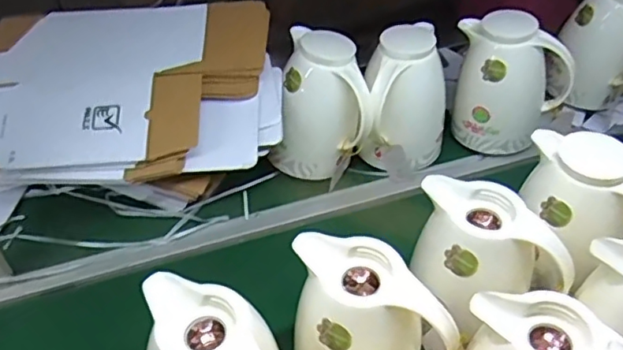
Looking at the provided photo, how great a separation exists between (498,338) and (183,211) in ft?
1.759

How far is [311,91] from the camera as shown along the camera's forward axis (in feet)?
2.897

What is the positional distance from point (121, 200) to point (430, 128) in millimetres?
522

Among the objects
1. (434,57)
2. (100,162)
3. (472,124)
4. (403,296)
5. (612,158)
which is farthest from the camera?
(472,124)

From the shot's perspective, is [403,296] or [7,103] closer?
[403,296]

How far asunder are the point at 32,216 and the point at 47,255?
8.5 centimetres

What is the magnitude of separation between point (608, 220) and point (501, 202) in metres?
0.134

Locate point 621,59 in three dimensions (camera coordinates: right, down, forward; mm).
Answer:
(581, -216, 1083)

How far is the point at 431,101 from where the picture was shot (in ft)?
3.124

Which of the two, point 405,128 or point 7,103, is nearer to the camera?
point 7,103

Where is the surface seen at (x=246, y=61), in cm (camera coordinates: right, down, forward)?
(-9.7, -17.0, 86.7)

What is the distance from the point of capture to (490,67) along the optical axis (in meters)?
0.947

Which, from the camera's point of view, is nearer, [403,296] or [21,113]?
[403,296]

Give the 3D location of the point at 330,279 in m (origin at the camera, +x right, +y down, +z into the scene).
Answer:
(0.019, 0.107, 0.594)

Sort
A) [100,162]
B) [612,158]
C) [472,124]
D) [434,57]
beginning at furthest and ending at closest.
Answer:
1. [472,124]
2. [434,57]
3. [100,162]
4. [612,158]

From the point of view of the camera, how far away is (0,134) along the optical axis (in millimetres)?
810

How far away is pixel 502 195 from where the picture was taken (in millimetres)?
674

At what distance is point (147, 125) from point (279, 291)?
0.331 m

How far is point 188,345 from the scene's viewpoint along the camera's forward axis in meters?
0.552

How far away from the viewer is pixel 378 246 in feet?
2.028

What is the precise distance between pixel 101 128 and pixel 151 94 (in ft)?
0.278

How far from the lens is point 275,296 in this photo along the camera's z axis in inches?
36.24

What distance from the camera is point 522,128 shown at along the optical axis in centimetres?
100.3
